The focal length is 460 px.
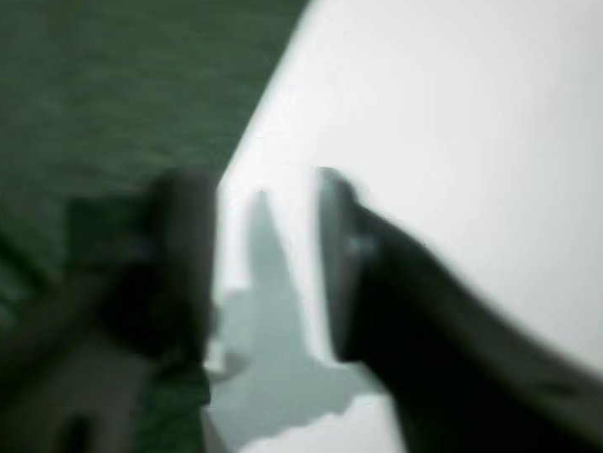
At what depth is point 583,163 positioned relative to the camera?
203mm

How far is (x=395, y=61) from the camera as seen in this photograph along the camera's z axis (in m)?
0.165

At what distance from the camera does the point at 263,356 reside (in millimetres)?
164

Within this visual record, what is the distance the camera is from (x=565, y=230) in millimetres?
204

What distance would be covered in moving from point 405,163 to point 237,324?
0.085m

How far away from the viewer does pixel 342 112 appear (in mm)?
161

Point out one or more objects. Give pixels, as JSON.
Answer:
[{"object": "sleeve", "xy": [4, 92]}]

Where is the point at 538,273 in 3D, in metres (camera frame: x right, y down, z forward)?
(0.102, 0.020, 0.201)

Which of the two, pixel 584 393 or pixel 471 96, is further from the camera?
pixel 471 96

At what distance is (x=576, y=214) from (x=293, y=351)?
0.139 meters

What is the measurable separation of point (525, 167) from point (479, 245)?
0.038 meters

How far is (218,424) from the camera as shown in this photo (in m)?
0.159

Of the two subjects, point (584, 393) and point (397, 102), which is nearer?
point (584, 393)

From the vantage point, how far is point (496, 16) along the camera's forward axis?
177 millimetres

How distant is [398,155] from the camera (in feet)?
0.561

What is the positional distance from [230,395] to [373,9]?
0.144 m

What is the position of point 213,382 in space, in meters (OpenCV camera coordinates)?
(-0.031, 0.054, 0.158)

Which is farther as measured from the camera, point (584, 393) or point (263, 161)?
point (263, 161)
